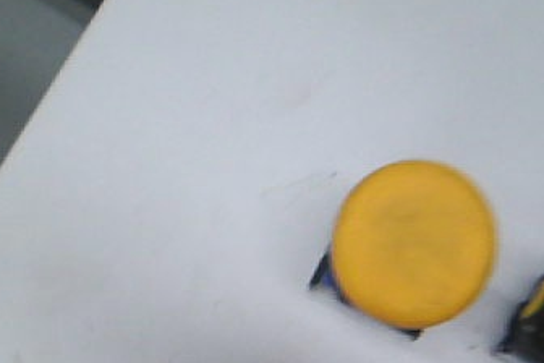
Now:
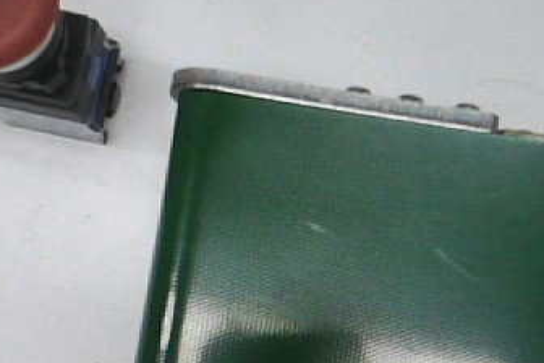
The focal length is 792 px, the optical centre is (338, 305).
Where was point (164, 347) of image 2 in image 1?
out of view
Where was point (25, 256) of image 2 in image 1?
out of view
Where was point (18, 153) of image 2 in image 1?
out of view
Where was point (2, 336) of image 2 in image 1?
out of view
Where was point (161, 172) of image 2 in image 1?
out of view
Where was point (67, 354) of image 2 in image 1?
out of view
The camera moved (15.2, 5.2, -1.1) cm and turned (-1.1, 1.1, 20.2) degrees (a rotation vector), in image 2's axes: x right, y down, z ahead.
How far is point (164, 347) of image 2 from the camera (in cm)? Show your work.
Same point in image 1: out of view, so can't triangulate
Depth ≈ 19.0 cm
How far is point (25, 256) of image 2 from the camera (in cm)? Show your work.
Same point in image 1: out of view, so can't triangulate
Depth ≈ 25.8 cm
